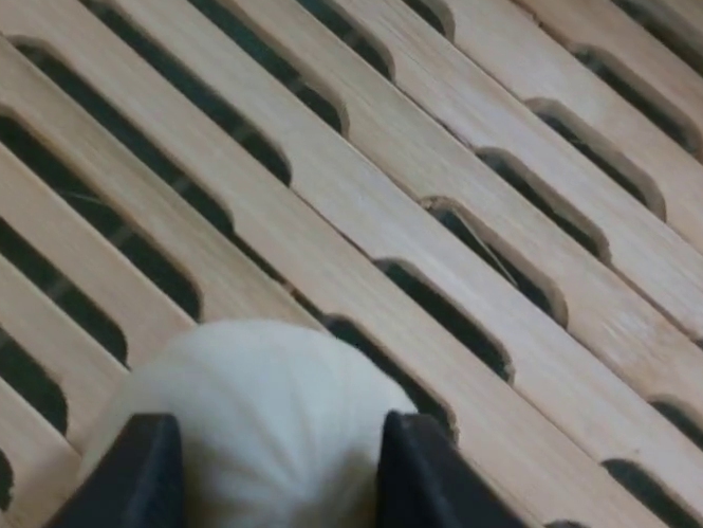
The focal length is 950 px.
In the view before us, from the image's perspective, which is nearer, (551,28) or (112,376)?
(112,376)

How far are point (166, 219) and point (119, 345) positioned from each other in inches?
0.92

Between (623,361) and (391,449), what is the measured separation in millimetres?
79

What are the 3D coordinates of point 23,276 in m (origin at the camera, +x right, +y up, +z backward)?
(-0.055, -0.002, -0.157)

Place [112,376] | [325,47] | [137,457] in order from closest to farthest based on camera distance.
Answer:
[137,457], [112,376], [325,47]

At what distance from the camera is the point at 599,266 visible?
0.586ft

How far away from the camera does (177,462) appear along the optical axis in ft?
0.360

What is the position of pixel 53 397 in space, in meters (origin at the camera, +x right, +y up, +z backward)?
(-0.050, -0.022, -0.157)

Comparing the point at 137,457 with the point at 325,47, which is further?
the point at 325,47

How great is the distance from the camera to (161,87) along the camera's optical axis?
0.170 m

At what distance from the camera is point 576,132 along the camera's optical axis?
0.187 metres

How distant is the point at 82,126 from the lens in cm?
16.5

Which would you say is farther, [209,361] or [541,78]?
[541,78]

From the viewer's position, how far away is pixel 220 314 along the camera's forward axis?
16.4 cm

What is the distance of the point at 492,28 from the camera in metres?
0.186

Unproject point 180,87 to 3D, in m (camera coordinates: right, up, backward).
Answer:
(-0.032, 0.033, -0.175)

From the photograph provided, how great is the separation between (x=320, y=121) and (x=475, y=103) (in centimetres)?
3.0

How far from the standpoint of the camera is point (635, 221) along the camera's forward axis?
0.182 meters

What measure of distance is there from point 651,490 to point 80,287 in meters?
0.104

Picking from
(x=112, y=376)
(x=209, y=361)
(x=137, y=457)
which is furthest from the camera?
(x=112, y=376)

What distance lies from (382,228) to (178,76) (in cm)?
4.7

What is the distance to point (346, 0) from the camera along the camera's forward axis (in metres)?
0.182
